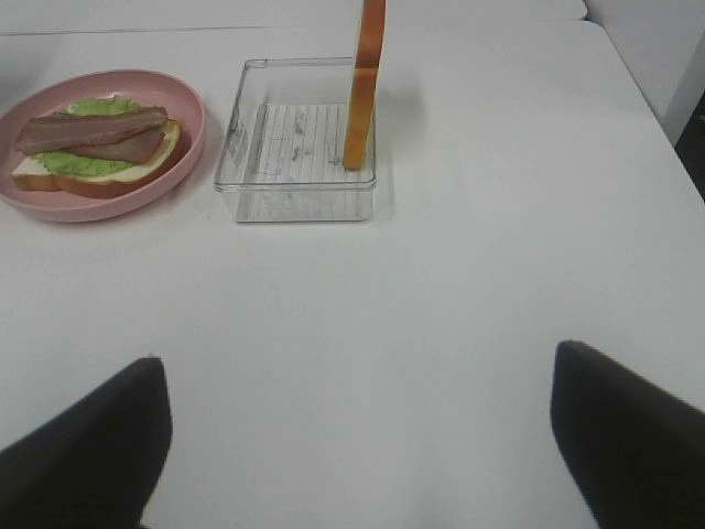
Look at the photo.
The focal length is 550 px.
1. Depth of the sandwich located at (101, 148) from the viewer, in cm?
The camera is 50.3 centimeters from the sandwich located at (101, 148).
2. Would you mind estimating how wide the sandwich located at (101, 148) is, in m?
About 0.147 meters across.
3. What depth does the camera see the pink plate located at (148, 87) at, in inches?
It's 23.1 inches away.
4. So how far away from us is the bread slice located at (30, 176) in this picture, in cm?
The bread slice located at (30, 176) sits about 49.4 centimeters away.
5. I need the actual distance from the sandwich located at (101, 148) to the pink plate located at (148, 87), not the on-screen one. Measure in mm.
Roughly 116 millimeters.
